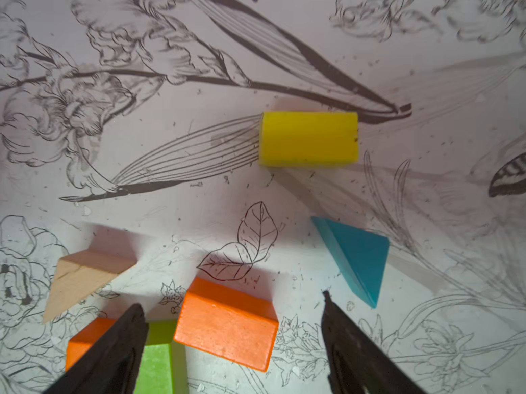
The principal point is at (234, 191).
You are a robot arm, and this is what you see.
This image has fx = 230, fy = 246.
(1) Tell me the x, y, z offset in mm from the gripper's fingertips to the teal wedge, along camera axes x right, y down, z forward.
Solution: (76, -11, 44)
